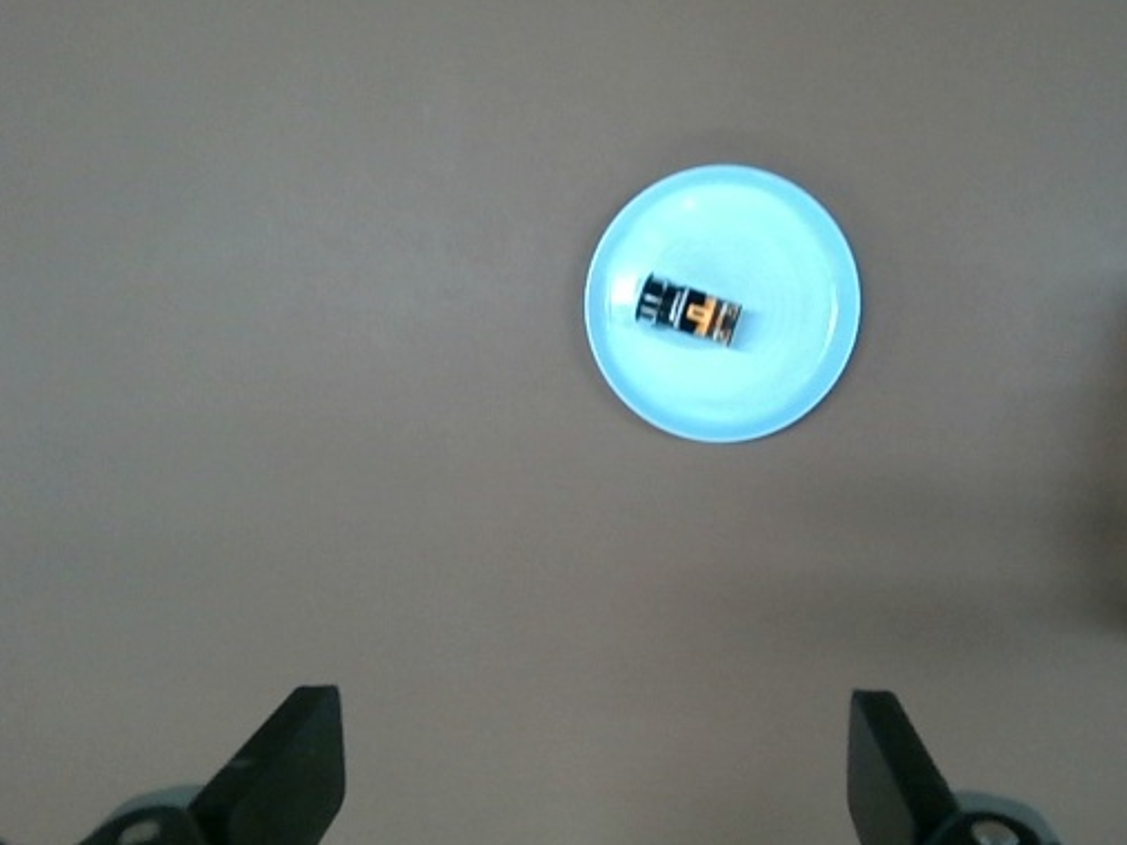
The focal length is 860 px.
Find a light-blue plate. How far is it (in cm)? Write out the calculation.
Position in the image: (739, 234)
Opposite edges: (722, 165), (722, 441)
Size in the image = 441 − 165 = 276 px
Actual size ≈ 18.7 cm
Distance from the camera = focal length × actual size ÷ size in the image = 860 × 18.7 ÷ 276 = 58.3 cm
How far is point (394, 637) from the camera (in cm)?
62.7
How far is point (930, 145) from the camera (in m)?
0.59
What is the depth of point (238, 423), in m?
0.62
